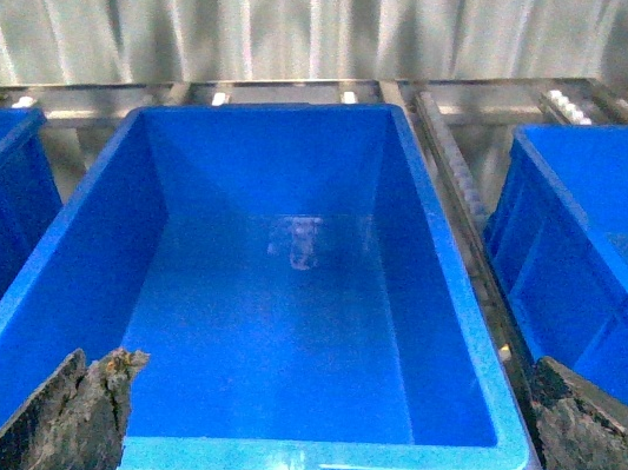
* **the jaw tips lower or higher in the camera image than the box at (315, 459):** higher
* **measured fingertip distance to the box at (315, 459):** 16.4 cm
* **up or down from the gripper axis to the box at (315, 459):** down
